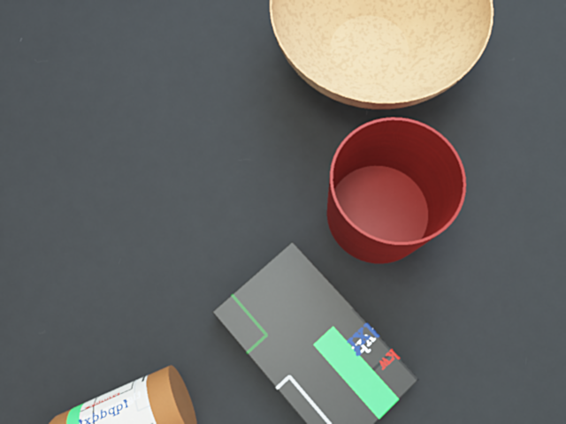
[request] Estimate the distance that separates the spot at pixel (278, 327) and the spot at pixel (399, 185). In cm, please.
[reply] 14
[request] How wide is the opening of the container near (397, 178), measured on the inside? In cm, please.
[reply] 8
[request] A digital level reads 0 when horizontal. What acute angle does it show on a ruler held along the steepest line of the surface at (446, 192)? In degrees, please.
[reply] 88
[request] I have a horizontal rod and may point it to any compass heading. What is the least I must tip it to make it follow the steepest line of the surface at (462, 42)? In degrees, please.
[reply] 51
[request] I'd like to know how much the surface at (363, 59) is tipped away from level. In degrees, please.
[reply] 0
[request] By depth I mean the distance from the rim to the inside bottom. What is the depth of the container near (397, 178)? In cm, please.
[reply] 7
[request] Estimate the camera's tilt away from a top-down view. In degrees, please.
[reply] 16
